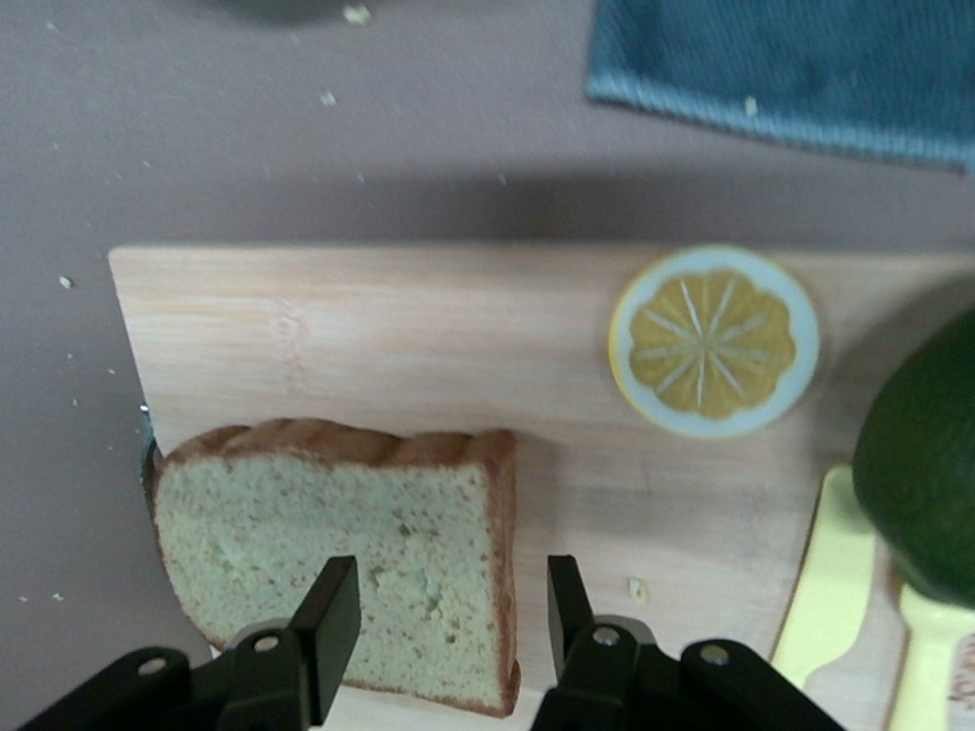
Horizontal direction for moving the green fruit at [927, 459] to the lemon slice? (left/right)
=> left
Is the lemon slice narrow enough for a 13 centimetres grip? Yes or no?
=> yes
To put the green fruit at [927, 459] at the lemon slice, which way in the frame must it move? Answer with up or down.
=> up
